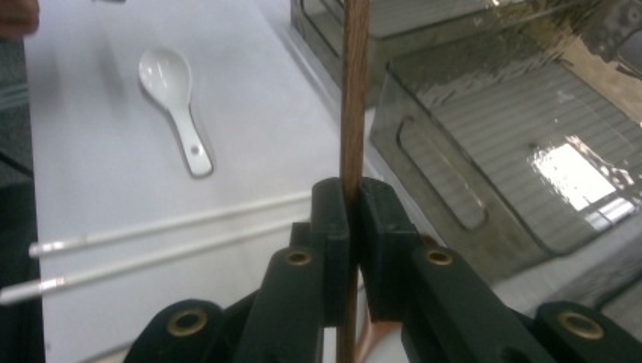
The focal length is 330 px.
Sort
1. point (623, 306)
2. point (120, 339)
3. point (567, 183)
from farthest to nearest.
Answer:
point (567, 183)
point (623, 306)
point (120, 339)

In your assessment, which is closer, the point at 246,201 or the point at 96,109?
the point at 246,201

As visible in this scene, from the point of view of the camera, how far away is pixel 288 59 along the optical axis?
327 millimetres

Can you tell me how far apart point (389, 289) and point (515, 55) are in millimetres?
308

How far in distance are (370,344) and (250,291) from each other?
8.1 cm

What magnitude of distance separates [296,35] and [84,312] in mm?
303

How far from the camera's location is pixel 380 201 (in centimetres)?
8.6

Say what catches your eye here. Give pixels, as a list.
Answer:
- brown wooden chopstick (355, 91)

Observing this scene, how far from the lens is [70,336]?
191 millimetres

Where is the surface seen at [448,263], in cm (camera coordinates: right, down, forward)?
(2.6, 1.7, 6.7)

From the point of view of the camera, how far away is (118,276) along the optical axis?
21.1 cm

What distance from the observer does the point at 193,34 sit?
13.26 inches

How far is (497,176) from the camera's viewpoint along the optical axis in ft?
0.883

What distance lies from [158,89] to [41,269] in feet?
0.519

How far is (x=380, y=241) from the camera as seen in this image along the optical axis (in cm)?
7.3

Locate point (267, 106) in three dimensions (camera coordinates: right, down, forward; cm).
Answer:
(-4.8, -6.7, 29.4)

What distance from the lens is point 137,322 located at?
0.649 feet

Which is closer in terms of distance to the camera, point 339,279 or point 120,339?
point 339,279
